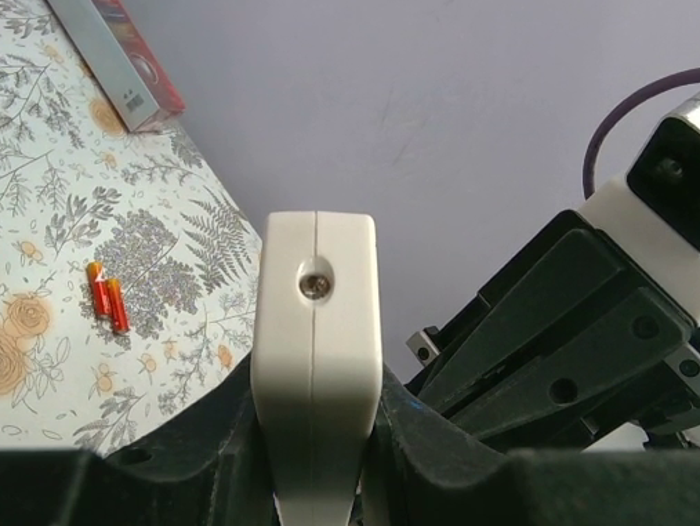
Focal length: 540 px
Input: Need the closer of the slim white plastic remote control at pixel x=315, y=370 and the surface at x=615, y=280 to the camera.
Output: The slim white plastic remote control at pixel x=315, y=370
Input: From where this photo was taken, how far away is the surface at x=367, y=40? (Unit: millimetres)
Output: 597 mm
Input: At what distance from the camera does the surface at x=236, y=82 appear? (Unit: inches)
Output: 24.9 in
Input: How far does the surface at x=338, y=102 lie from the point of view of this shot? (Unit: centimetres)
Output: 62.7 cm
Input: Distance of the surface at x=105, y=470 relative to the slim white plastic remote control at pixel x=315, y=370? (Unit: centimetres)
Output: 4.0 cm
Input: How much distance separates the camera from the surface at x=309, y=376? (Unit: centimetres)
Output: 7.6 cm
